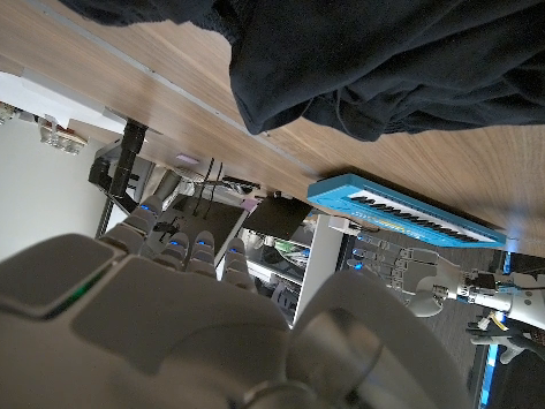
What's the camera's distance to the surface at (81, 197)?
The surface at (81, 197) sits about 1832mm away.
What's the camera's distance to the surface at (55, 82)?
The surface at (55, 82) sits about 449mm away.
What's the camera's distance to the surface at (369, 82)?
The surface at (369, 82) sits about 189mm away.
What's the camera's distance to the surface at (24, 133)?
The surface at (24, 133) sits about 1591mm away.
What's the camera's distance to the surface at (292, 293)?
The surface at (292, 293) sits about 2429mm away.
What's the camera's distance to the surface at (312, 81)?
The surface at (312, 81) sits about 164mm away.
